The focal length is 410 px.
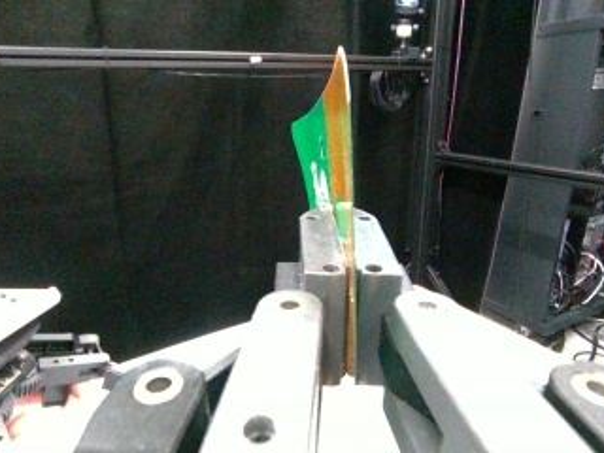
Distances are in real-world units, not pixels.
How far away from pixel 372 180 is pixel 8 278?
1098mm

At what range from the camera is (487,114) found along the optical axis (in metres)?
1.311

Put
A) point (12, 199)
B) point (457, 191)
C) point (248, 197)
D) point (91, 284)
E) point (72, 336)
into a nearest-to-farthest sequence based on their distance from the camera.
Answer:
point (72, 336)
point (12, 199)
point (91, 284)
point (248, 197)
point (457, 191)

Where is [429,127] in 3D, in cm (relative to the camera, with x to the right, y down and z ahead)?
(42.8, -33.2, 137.6)

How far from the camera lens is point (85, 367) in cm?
30.4

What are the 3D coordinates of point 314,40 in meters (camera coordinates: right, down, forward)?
(0.037, -0.555, 1.220)

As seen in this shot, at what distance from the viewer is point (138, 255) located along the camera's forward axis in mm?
1136

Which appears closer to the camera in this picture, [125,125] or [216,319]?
[125,125]

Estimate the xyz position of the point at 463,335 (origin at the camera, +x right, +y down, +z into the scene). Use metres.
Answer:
(0.026, 0.017, 0.065)

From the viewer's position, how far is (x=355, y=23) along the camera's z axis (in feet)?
4.169

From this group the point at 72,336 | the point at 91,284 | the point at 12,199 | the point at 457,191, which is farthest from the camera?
the point at 457,191

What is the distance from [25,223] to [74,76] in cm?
37.6

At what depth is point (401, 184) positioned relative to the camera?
1487mm

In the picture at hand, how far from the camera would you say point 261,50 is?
1.153 meters

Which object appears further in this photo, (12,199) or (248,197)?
(248,197)

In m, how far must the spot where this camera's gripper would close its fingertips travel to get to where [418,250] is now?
1.452

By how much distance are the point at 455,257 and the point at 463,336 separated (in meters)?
1.532

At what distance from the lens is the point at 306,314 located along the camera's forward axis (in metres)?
0.071

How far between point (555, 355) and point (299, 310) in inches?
22.10

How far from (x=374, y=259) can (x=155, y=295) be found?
1.199 metres

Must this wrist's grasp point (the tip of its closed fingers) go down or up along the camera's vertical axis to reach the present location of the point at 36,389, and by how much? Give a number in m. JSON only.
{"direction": "down", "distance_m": 0.110}

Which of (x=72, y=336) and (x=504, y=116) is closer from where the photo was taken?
(x=72, y=336)

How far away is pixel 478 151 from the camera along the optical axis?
4.465 feet

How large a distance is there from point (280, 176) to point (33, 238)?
68.6 cm

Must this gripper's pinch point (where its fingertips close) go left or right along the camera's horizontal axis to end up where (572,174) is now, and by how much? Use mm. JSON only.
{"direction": "right", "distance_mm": 664}

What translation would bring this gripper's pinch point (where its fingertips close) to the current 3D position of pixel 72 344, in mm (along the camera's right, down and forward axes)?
(-185, 85, 202)

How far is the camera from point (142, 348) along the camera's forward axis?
1.202m
